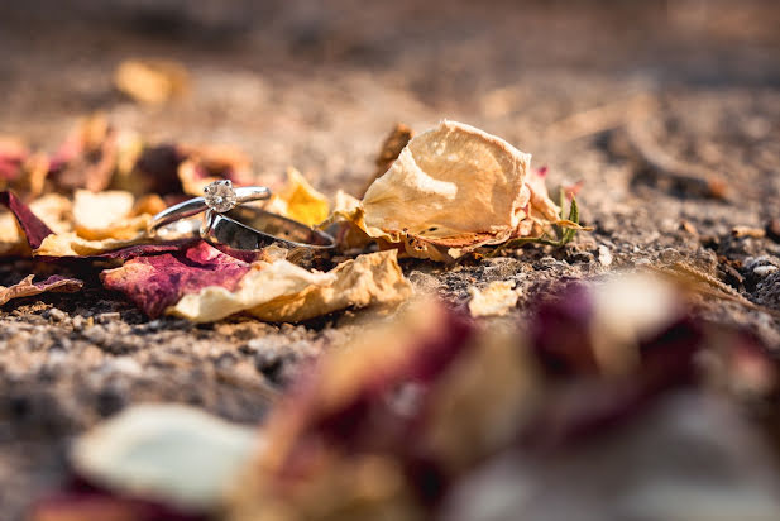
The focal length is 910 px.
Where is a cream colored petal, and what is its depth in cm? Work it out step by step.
Pixel: (302, 291)
Opposite edges: (168, 311), (403, 278)
Size in the image = √((403 − 168)² + (311 − 278)²) = 237 px
Physical size ≈ 3.4 cm
Distance = focal length × physical size / size in the image = 910 × 3.4 / 237 = 13.1 cm
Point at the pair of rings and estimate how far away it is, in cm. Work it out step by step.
Pixel: (243, 223)
Opposite edges: (161, 211), (335, 243)
Size in the image = √((335 − 161)² + (243 − 211)²) = 177 px
Physical size ≈ 2.9 cm
Distance = focal length × physical size / size in the image = 910 × 2.9 / 177 = 14.9 cm
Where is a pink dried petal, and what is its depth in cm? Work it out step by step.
Pixel: (173, 276)
Opposite edges: (106, 287), (248, 264)
Size in the image = √((248 − 106)² + (287 − 264)²) = 144 px
Physical size ≈ 2.2 cm
Distance = focal length × physical size / size in the image = 910 × 2.2 / 144 = 13.9 cm
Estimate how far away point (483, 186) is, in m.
0.14
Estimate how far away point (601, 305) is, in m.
0.09
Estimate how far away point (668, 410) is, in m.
0.09
